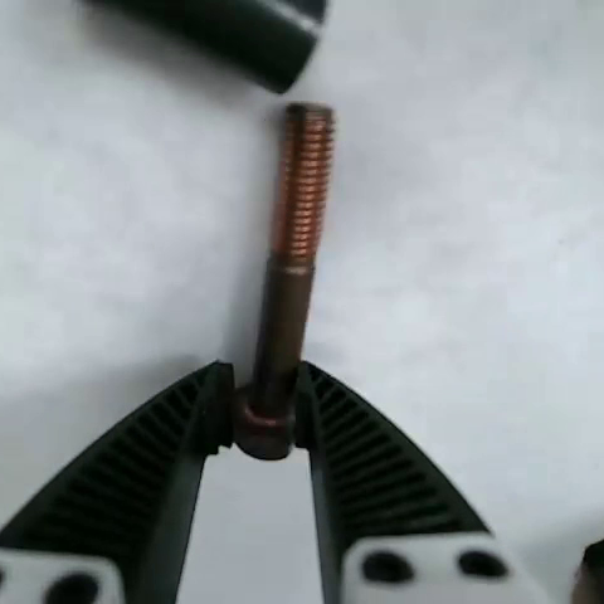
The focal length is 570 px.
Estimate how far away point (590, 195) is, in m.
0.128
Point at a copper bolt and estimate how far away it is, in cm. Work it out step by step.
Location: (291, 251)
Edge pixels: (258, 458), (308, 103)
Size in the image = sqrt((308 - 258)^2 + (458 - 103)^2) = 359 px
Physical size: about 7.8 cm
Distance = focal length * physical size / size in the image = 570 * 7.8 / 359 = 12.4 cm
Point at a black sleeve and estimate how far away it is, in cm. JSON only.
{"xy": [227, 27], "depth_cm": 8.4}
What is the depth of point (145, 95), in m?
0.100
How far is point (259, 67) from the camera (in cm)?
8.9
